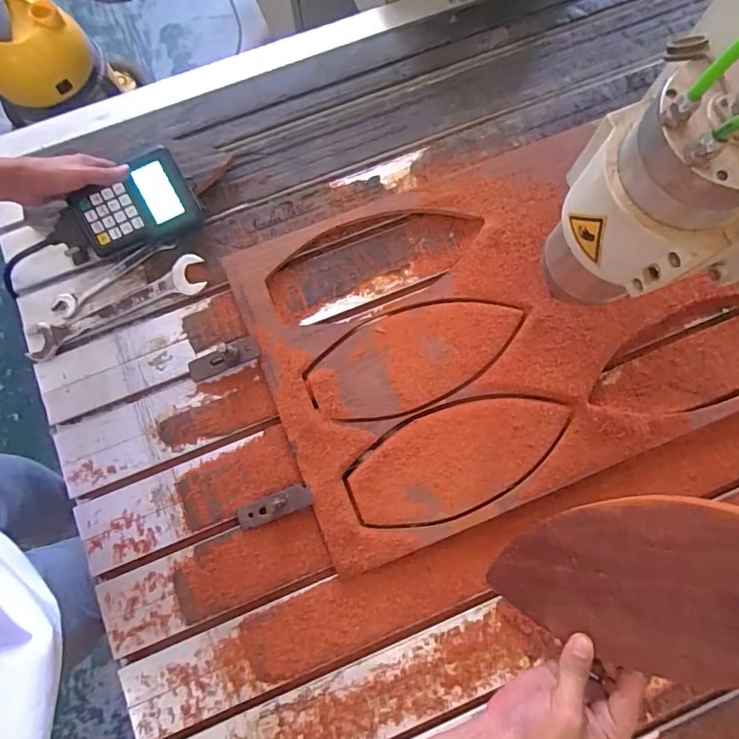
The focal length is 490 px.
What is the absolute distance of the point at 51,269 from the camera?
27.51 inches

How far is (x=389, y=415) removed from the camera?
63.3 cm

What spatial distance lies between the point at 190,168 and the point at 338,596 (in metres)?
0.60

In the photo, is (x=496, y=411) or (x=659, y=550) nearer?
(x=659, y=550)

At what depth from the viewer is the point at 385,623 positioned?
0.59 m

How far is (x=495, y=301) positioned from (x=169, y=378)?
450mm

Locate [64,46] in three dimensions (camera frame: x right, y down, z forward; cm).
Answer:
(-76.6, -81.0, 123.3)

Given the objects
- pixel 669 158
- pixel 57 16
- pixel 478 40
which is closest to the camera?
pixel 669 158

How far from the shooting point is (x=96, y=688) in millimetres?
1253

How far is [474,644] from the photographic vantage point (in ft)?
1.93

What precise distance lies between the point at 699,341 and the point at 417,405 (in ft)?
1.29

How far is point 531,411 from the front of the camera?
2.057ft

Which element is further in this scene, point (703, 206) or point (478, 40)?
point (478, 40)

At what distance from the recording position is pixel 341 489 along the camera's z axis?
24.08 inches

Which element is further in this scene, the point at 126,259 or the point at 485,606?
the point at 126,259

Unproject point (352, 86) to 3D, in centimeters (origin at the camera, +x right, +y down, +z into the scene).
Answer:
(-2.6, -43.0, 74.7)

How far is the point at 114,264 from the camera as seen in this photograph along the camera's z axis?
68.4cm

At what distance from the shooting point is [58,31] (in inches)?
47.61

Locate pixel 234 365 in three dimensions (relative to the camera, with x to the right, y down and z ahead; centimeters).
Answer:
(-17.7, -0.6, 64.6)

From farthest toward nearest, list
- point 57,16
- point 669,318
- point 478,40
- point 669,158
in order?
point 57,16, point 478,40, point 669,318, point 669,158

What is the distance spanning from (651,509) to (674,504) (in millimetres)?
17

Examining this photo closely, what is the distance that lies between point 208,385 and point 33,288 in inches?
11.49

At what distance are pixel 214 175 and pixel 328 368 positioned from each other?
32.2cm
